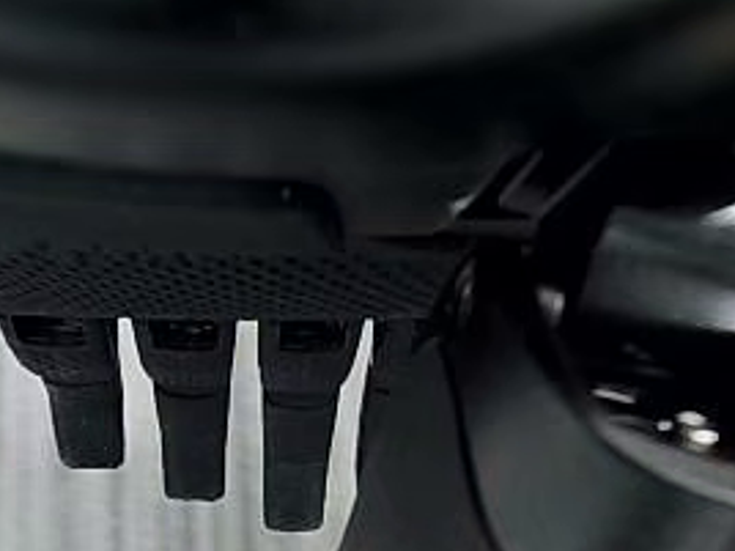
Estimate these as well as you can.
distance from camera to the spot at pixel (316,239)? No need to be exact.
=> approximately 7 cm
depth of the spot at pixel (393,522)
No need to be exact.
=> approximately 7 cm
What is the distance between the camera and the spot at pixel (330,316)? No need to be exact.
=> approximately 8 cm
What depth would a depth sensor at the camera report for the spot at pixel (212,313)? No need to be exact.
=> approximately 8 cm
How far from the spot at pixel (431,311) is the spot at pixel (212,313)? No need to be exact.
=> approximately 2 cm
Straight-line distance, the spot at pixel (316,239) to the spot at pixel (193,352)? No need to be exact.
=> approximately 6 cm
